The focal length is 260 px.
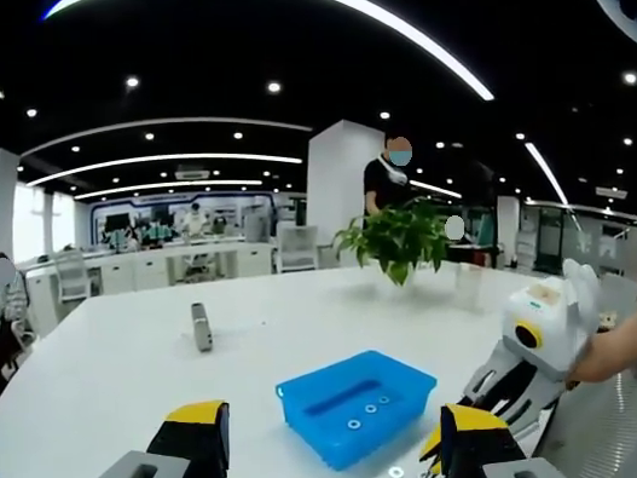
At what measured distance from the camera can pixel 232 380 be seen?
0.342 metres

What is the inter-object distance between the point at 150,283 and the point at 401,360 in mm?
2525

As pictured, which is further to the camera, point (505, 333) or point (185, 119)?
point (185, 119)

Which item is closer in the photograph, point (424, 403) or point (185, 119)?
point (424, 403)

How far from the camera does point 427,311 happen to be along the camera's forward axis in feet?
2.160

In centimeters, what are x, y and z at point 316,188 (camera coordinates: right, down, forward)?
(-4.1, -75.6, 374.1)

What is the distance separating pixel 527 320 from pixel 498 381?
0.233 ft

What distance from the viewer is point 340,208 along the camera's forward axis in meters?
3.194

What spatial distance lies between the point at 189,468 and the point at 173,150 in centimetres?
524.5

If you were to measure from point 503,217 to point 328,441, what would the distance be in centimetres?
600.3

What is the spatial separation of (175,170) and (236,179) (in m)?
1.449

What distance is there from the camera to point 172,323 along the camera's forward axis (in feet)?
1.827

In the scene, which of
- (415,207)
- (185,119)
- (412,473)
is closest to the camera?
(412,473)

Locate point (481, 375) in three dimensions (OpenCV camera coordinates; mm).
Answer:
(143, 114, 165)

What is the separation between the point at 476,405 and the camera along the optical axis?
0.146m

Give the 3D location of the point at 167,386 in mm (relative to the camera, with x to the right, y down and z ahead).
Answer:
(-246, 217, 300)

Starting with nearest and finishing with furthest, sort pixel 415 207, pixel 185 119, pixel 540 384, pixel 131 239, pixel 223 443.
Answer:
pixel 223 443 < pixel 540 384 < pixel 415 207 < pixel 185 119 < pixel 131 239

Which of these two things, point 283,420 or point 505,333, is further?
point 283,420

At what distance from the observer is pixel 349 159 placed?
3.192 meters

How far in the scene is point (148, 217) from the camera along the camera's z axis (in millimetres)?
4710

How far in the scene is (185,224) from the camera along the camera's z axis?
15.133ft

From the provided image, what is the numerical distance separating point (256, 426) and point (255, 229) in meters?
3.254

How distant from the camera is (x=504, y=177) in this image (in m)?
4.214
